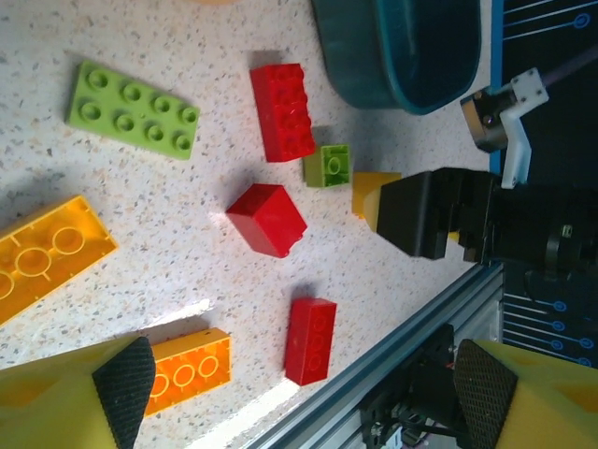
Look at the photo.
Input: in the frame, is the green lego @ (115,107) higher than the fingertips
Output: yes
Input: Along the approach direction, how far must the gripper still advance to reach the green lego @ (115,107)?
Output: around 12 cm
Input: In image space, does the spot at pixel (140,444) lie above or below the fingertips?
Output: below
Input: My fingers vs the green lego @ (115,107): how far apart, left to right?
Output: 10 cm left
